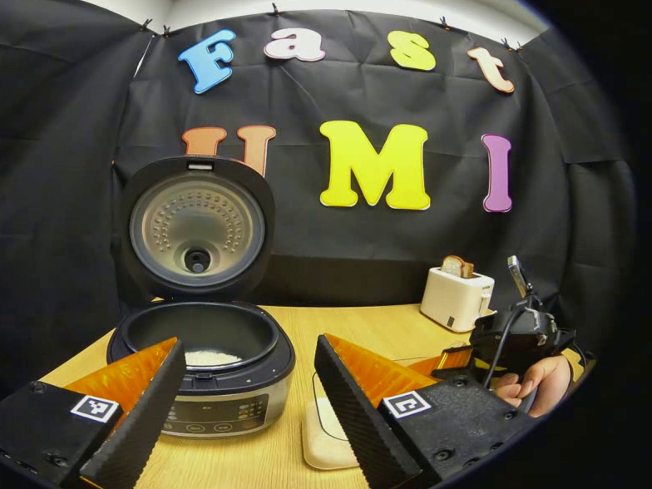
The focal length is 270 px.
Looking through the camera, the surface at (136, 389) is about 2.8 in away.
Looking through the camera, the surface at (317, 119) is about 27.6 in away.
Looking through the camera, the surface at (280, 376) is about 8.2 in away.
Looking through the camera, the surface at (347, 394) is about 3.7 in away.
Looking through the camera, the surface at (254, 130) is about 27.8 in away.
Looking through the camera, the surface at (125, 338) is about 8.0 in away.
